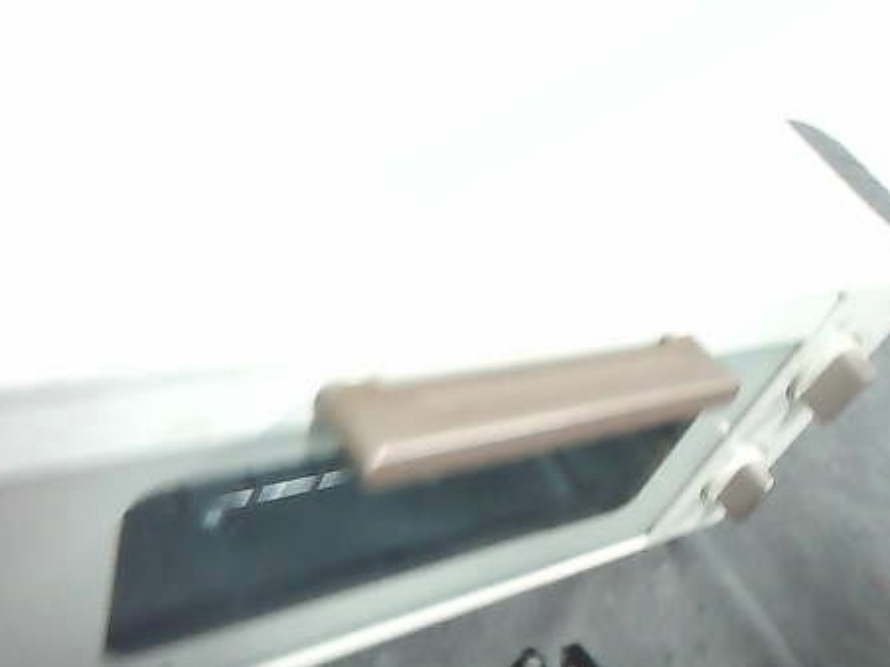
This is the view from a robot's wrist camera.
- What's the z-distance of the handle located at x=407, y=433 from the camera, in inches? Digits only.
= 8.5
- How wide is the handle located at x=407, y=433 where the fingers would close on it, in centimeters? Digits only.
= 2.5
